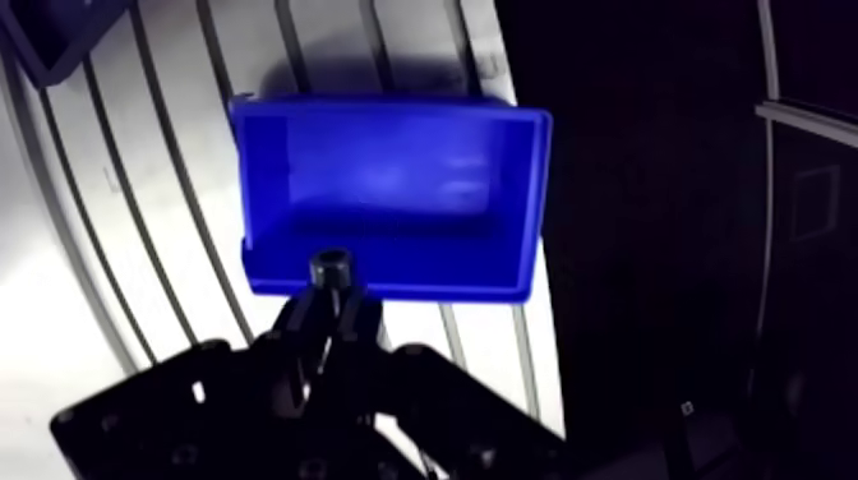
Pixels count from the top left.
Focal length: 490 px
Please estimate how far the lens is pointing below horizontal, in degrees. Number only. 68
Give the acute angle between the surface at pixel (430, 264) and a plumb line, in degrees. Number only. 4
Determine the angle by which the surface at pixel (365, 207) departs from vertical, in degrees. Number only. 87
